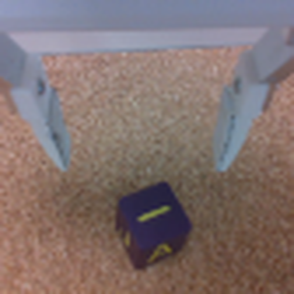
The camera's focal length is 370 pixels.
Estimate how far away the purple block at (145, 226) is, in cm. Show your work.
True size: about 3.7 cm
Endpoints: (124, 236), (181, 210)
Size in pixels = sqrt((181 - 124)^2 + (236 - 210)^2) = 63 px
Depth = focal length * true size / size in pixels = 370 * 3.7 / 63 = 21.7 cm
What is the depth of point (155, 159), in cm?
28.2
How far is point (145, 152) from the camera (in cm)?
28.5
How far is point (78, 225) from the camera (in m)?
0.24
